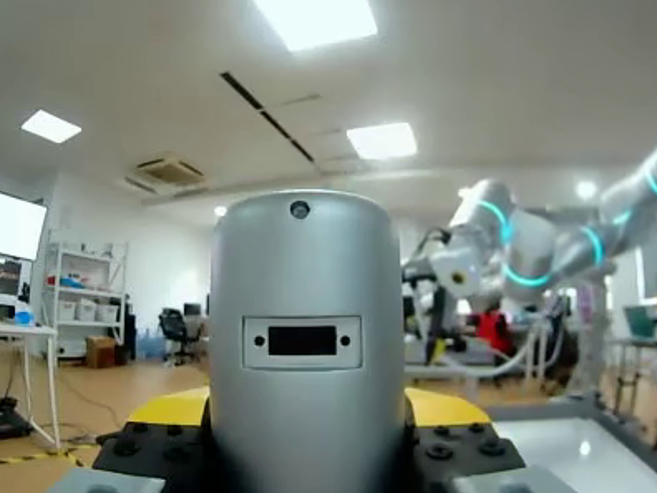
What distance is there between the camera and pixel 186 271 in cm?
554.7

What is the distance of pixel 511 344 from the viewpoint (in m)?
3.798

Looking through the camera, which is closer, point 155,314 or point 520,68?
point 520,68

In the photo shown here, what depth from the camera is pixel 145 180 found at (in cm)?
432.9

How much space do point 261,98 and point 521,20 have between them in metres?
2.101

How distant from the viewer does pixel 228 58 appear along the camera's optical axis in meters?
2.185

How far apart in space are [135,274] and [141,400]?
2.584 metres

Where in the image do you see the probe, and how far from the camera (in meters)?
(307, 410), 0.070 meters

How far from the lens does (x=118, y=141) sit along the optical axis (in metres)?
3.230

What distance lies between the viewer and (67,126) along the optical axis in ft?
8.936

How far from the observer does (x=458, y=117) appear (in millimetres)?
2895

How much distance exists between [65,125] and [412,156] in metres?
3.762

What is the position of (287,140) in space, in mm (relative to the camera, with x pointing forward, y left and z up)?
(3450, 409, 1081)

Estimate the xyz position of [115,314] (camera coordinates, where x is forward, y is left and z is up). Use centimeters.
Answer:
(424.6, 299.5, -97.6)

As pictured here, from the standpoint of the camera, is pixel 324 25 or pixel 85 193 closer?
pixel 324 25

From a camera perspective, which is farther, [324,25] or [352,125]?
[352,125]

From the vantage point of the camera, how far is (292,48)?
201.3cm

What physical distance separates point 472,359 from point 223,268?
1.685m
